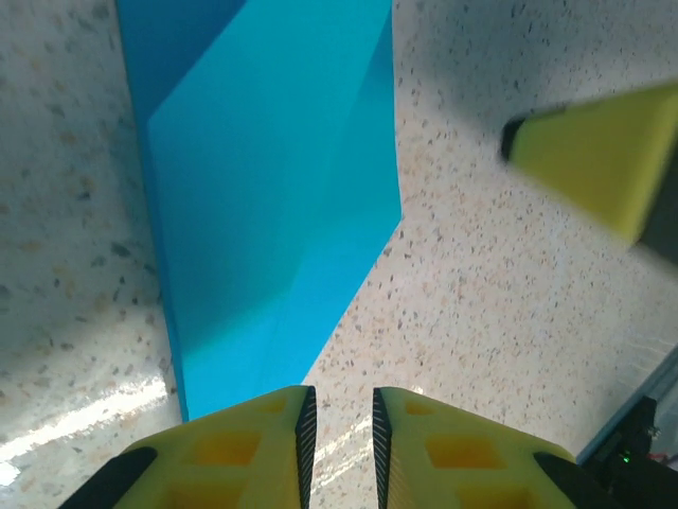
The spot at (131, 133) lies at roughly 10.6 cm from the camera.
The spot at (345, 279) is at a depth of 15.7 cm.
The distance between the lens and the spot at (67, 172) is 9.9 cm.
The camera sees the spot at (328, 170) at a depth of 14.4 cm.
